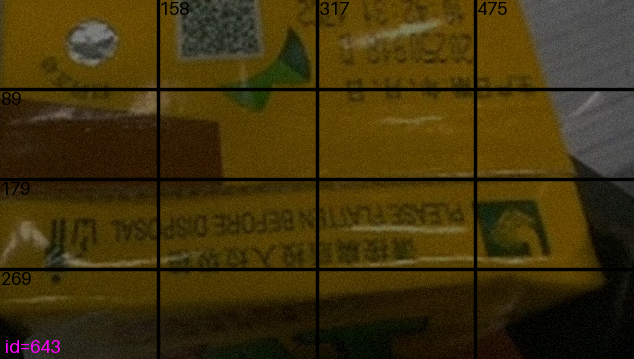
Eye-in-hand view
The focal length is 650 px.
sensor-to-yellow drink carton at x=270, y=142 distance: 7.3 cm
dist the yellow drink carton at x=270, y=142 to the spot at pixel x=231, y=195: 0.8 cm
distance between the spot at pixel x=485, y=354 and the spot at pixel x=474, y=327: 3.5 cm
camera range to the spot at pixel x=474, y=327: 9.1 cm
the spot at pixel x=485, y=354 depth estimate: 12.2 cm
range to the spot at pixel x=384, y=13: 8.2 cm
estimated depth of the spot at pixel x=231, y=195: 7.0 cm
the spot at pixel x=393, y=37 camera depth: 8.1 cm
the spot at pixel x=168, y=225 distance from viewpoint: 6.8 cm
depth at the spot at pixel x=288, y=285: 6.8 cm
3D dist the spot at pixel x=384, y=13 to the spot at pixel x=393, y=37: 0.3 cm
